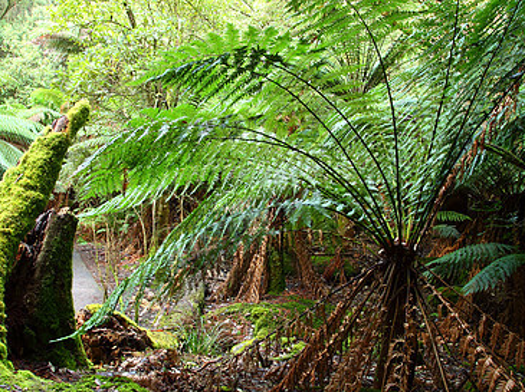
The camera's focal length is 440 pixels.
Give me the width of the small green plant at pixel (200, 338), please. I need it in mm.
Something like 320 millimetres.
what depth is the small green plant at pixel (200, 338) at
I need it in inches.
Roughly 139.2 inches.
